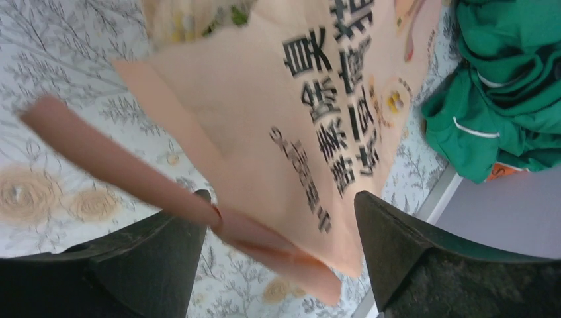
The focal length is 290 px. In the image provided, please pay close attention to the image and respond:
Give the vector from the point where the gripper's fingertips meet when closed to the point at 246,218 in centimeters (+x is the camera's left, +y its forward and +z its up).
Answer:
(1.3, -3.8, -0.4)

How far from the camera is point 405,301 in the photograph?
0.283 ft

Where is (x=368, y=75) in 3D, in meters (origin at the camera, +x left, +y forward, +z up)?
(-0.052, 0.175, 0.053)

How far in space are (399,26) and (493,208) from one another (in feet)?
1.403

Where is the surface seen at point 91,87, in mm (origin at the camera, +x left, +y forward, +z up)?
(128, 189, 50)

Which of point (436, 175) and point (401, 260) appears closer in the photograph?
point (401, 260)

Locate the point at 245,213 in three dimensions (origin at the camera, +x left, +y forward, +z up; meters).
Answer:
(0.015, 0.112, -0.020)

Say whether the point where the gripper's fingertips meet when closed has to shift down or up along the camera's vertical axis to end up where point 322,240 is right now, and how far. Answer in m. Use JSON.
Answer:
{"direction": "down", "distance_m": 0.023}

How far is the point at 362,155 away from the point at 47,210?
8.55 inches

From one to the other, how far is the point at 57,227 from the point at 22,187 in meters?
0.035

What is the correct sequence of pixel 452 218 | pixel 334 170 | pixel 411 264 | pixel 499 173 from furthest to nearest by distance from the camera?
1. pixel 452 218
2. pixel 499 173
3. pixel 334 170
4. pixel 411 264

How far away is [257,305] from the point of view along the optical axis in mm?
331

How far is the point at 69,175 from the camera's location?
0.197m

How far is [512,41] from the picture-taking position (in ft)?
1.085

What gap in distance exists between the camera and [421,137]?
1.318ft

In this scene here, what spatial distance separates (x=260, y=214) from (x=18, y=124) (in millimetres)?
171

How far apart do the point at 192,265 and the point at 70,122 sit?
0.079 meters

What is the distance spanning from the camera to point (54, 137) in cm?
6.1

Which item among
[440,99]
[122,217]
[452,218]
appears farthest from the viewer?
[452,218]

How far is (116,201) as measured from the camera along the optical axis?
8.58 inches

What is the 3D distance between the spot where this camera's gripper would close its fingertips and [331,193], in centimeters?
3.6

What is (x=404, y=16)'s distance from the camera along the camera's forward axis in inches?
7.21

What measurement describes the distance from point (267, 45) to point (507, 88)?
0.368 metres

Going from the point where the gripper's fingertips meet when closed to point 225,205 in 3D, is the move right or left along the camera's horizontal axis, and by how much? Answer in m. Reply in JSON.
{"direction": "left", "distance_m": 0.020}

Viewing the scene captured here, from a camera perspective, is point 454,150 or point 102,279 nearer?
point 102,279

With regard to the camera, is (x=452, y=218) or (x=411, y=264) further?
(x=452, y=218)

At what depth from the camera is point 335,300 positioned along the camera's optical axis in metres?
0.169
